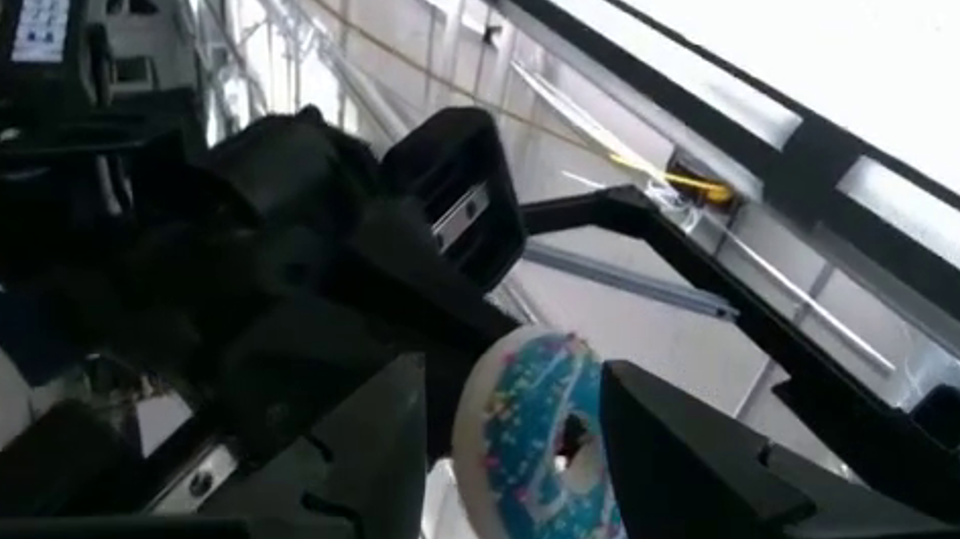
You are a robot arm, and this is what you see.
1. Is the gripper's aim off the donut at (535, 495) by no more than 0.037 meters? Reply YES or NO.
YES
